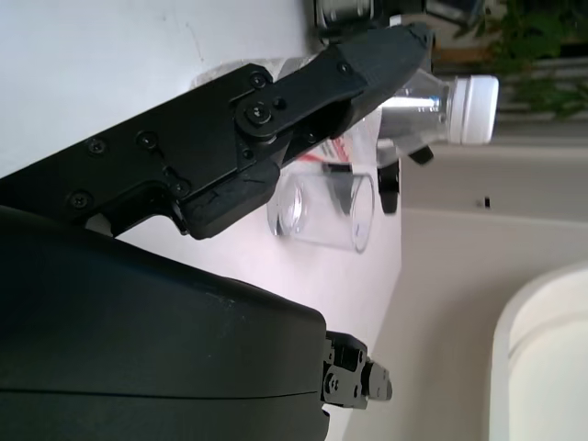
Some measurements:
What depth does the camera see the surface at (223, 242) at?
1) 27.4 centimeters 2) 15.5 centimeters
1) 27.4 centimeters
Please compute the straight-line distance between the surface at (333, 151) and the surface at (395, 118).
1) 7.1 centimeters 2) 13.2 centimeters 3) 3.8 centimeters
3) 3.8 centimeters
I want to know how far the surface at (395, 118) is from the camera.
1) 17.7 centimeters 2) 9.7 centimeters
1) 17.7 centimeters
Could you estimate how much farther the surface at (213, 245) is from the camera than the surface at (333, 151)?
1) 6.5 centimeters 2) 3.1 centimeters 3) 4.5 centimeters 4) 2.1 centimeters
1) 6.5 centimeters
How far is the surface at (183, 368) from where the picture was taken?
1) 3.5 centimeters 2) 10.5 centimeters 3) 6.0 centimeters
3) 6.0 centimeters
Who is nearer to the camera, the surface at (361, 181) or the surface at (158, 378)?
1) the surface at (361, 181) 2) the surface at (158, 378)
2) the surface at (158, 378)
